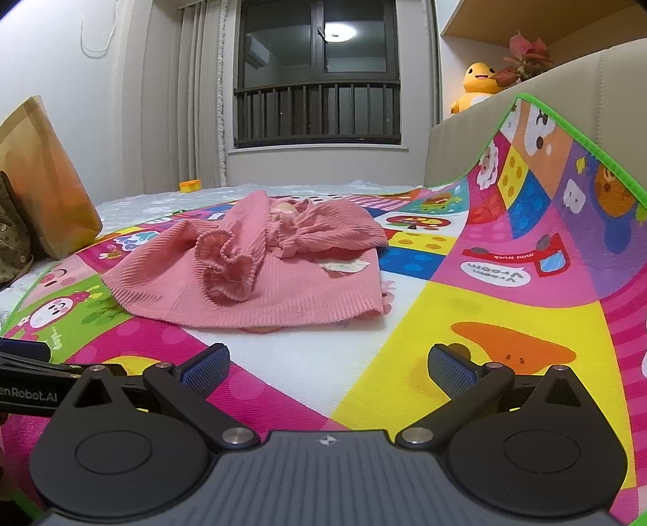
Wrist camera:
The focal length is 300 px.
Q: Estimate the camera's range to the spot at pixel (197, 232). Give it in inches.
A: 15.1 inches
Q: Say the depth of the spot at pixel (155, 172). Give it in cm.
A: 209.8 centimeters
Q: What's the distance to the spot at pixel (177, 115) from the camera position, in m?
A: 2.209 meters
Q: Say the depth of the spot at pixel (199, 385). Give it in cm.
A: 9.8 centimeters
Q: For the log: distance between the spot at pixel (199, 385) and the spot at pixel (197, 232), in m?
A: 0.324 meters
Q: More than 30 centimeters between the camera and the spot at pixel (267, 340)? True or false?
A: False
